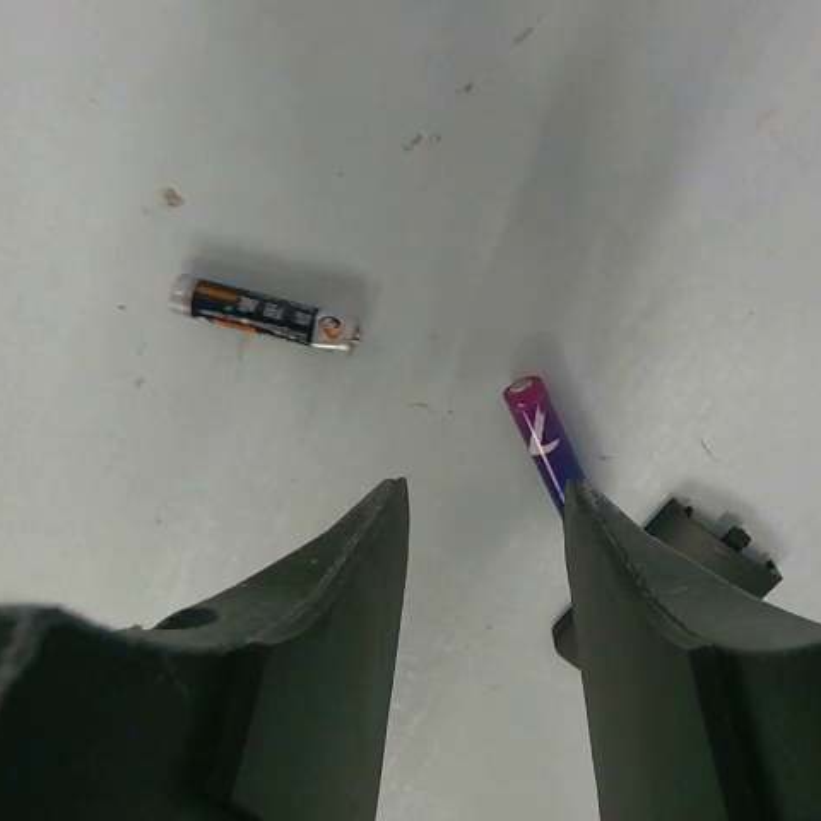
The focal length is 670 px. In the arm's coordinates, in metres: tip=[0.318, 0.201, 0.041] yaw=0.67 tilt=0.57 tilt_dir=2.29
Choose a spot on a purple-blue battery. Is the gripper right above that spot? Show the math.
Purple-blue battery: at (529, 402)
Going straight down, the gripper lands at: (488, 448)
Gap right in the picture ≈ 0.010 m
Gap up in the picture ≈ 0.015 m
Picture right, in the arm's axes = (cos(yaw), sin(yaw)) = (cos(0.67), sin(0.67)) = (0.784, 0.621)
Picture up, in the arm's axes = (-sin(yaw), cos(yaw)) = (-0.621, 0.784)
Move = gap right × picture right + gap up × picture up = 0.010 × (0.784, 0.621) + 0.015 × (-0.621, 0.784) = (-0.001, 0.018) m
Goal = tip + move = (0.318, 0.201) + (-0.001, 0.018) = (0.317, 0.219) m
Length of the move = √((-0.001)² + 0.018²) = 0.018 m
Lined up (within 0.02 m)? 0.018 < 0.02, so yes
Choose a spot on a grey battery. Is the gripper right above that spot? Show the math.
Grey battery: at (230, 307)
Going straight down, the gripper lands at: (488, 448)
Gap right in the picture ≈ -0.058 m
Gap up in the picture ≈ 0.040 m
Picture right, in the arm's axes = (cos(yaw), sin(yaw)) = (cos(0.67), sin(0.67)) = (0.784, 0.621)
Picture up, in the arm's axes = (-sin(yaw), cos(yaw)) = (-0.621, 0.784)
Move = gap right × picture right + gap up × picture up = -0.058 × (0.784, 0.621) + 0.040 × (-0.621, 0.784) = (-0.070, -0.005) m
Goal = tip + move = (0.318, 0.201) + (-0.070, -0.005) = (0.248, 0.196) m
Length of the move = √((-0.070)² + (-0.005)²) = 0.070 m
Lined up (within 0.02 m)? 0.070 ≥ 0.02, so no
